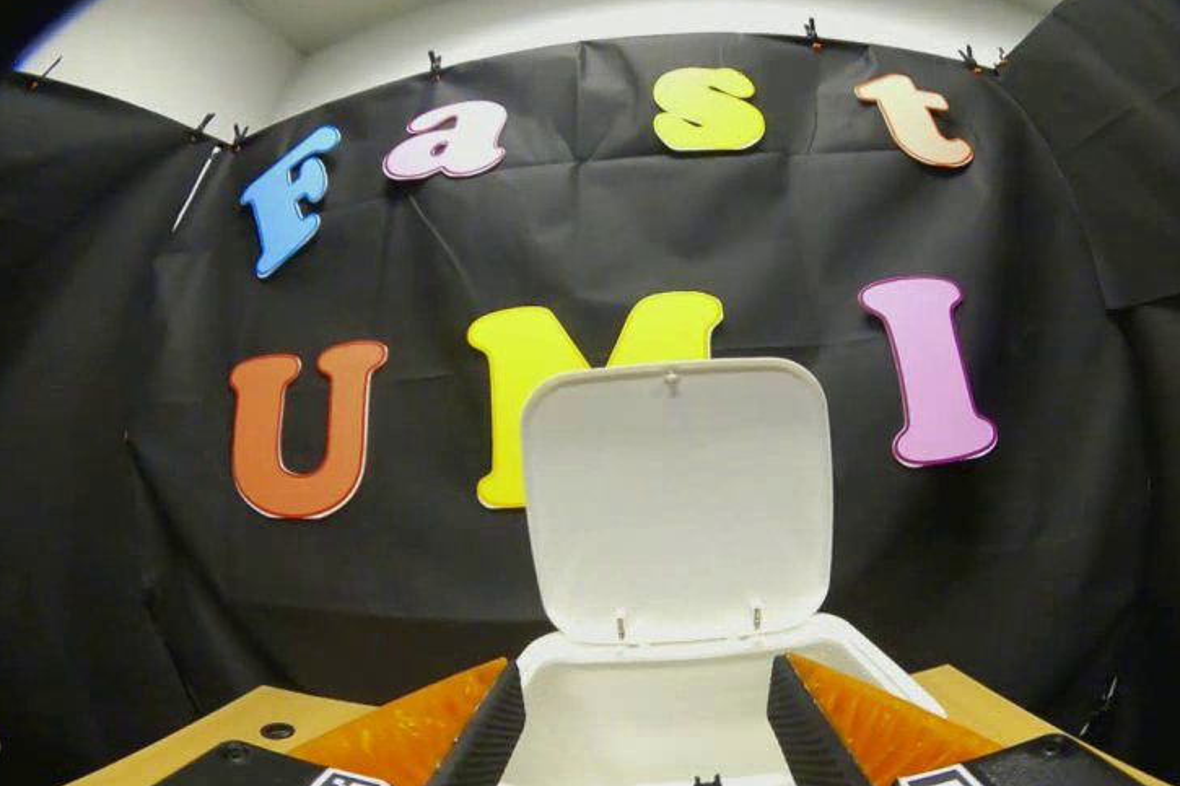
width of the lid? [millimeters] Answer in a sentence. The real width of the lid is roughly 178 mm.
